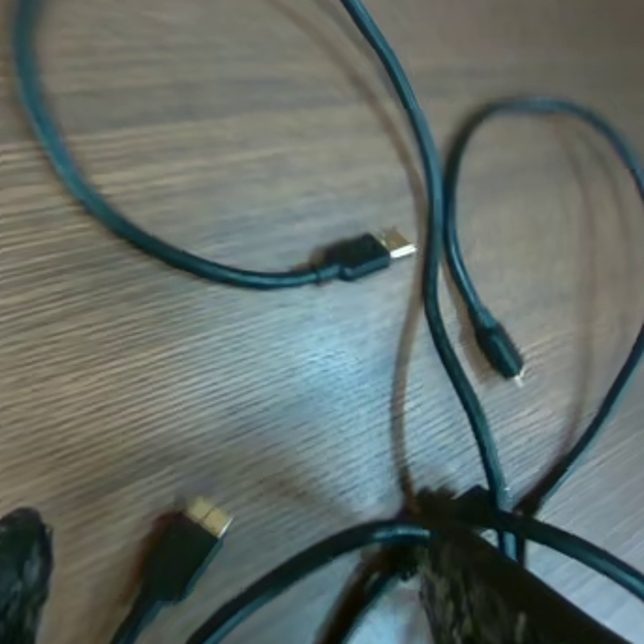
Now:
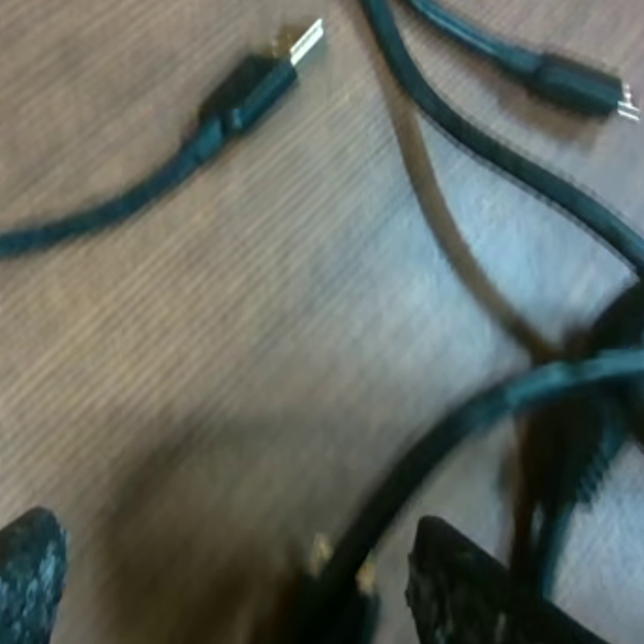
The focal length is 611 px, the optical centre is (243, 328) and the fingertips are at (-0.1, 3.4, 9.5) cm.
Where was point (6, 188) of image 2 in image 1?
[204, 229]
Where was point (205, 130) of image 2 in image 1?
[330, 265]
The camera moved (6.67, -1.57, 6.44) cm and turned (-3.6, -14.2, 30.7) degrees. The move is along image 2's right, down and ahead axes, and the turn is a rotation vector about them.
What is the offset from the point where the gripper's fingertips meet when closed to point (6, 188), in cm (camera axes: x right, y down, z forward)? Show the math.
In image 1: (204, 229)
Lens distortion: small
Corrected for the turn = (204, 229) rotated by (3.6, 14.2, -30.7) degrees = (293, 185)
Shift in x = 293 - 6 = 287 px
Pixels from centre = 293 - 243 = 50 px
Depth = (focal length * move right - pixels from centre * move ahead) / shift = (611 * 6.67 - 50 * 6.44) / 287 = (4075.37 - 322) / 287 = 3753.37 / 287 = 13.1 cm
Right of the camera = (x - centre x) * depth / focal length = (6 - 243) * 13.1 / 611 = -5.1 cm
Down from the camera = (y - centre y) * depth / focal length = (188 - 328) * 13.1 / 611 = -3.0 cm
Offset = (right, down, depth) - fingertips = (-5.1, -3.0, 13.1) - (-0.1, 3.4, 9.5) = (-5.0, -6.4, 3.6) cm
Would closing now pinch that exact spot? no
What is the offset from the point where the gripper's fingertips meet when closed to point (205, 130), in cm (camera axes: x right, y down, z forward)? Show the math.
In image 1: (330, 265)
Lens distortion: small
Corrected for the turn = (330, 265) rotated by (3.6, 14.2, -30.7) degrees = (428, 143)
Shift in x = 428 - 205 = 223 px
Pixels from centre = 428 - 243 = 185 px
Depth = (focal length * move right - pixels from centre * move ahead) / shift = (611 * 6.67 - 185 * 6.44) / 223 = (4075.37 - 1191.4) / 223 = 2883.97 / 223 = 12.9 cm
Right of the camera = (x - centre x) * depth / focal length = (205 - 243) * 12.9 / 611 = -0.8 cm
Down from the camera = (y - centre y) * depth / focal length = (130 - 328) * 12.9 / 611 = -4.2 cm
Offset = (right, down, depth) - fingertips = (-0.8, -4.2, 12.9) - (-0.1, 3.4, 9.5) = (-0.7, -7.6, 3.4) cm
Would closing now pinch that exact spot? no
